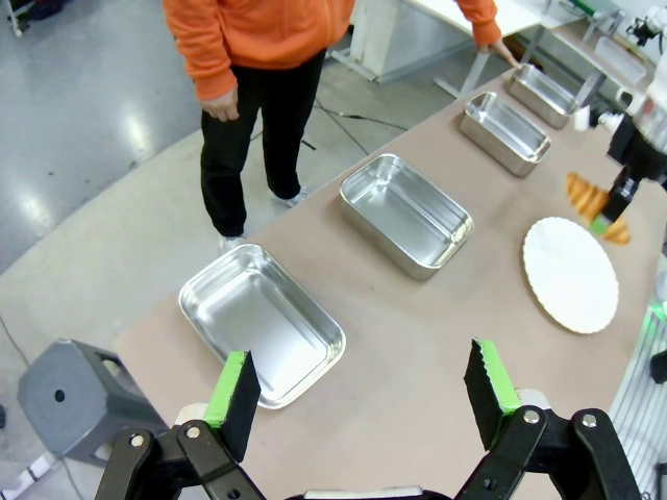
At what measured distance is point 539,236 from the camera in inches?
23.15

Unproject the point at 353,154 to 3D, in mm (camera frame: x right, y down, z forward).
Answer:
(102, -504, 1840)

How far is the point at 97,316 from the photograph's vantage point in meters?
1.31

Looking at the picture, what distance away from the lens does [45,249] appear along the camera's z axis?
139.7cm

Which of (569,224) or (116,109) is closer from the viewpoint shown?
(569,224)

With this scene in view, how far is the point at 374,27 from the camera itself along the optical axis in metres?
1.86

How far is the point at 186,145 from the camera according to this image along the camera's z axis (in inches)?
69.41

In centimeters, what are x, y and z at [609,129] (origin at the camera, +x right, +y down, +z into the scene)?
(37.7, -17.2, 39.9)

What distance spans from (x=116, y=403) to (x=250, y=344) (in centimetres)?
62.2

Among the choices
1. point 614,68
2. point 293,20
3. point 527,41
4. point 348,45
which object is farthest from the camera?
point 527,41

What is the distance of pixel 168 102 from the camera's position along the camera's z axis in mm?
1889

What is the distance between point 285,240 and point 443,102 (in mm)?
2003

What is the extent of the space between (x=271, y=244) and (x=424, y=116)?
182.6 centimetres

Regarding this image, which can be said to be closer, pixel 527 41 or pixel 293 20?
pixel 293 20

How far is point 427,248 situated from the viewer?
55.3 cm

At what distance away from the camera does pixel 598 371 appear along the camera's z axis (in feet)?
1.62

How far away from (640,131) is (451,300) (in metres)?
0.36

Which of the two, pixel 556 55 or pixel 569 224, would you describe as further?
pixel 556 55

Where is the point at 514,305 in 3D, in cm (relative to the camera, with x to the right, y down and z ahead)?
(27.7, 7.7, 53.1)

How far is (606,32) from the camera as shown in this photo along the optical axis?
131.8 centimetres

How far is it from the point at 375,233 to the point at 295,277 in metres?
0.12

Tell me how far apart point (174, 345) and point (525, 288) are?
1.713ft

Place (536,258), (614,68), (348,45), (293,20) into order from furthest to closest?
(348,45) > (614,68) > (293,20) > (536,258)
